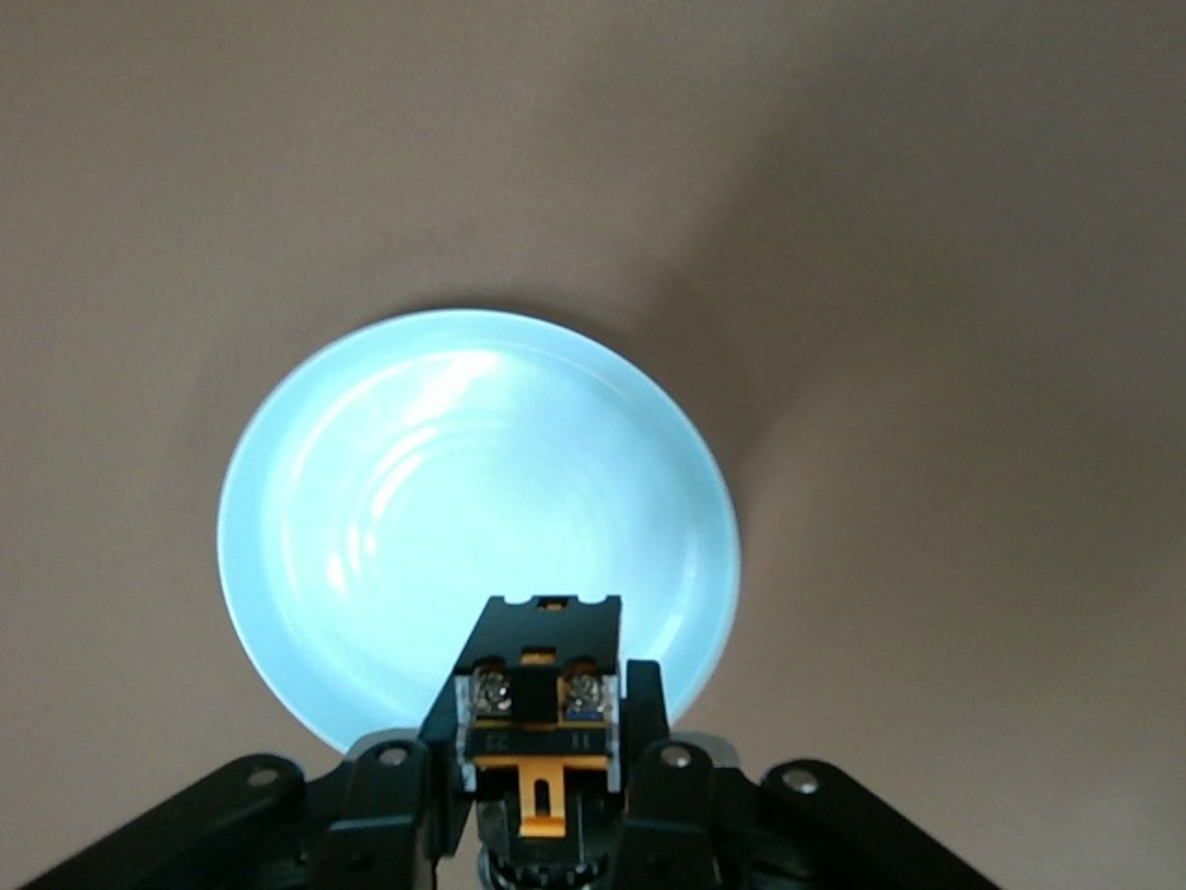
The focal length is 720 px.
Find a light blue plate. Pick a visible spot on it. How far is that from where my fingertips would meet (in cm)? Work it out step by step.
Where the fingertips would meet: at (553, 724), depth ≈ 16.4 cm
Light blue plate: at (454, 458), depth ≈ 25.8 cm
Ahead = object depth - fingertip depth = 25.8 - 16.4 = 9.4 cm
Right of the fingertips ≈ -4.1 cm
Down from the fingertips ≈ -6.0 cm
Straight-line distance = sqrt(ahead^2 + right^2 + down^2) = sqrt(9.4^2 + (-4.1)^2 + (-6.0)^2) = 11.9 cm
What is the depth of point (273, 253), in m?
0.247
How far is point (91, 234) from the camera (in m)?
0.245
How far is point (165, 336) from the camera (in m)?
0.254
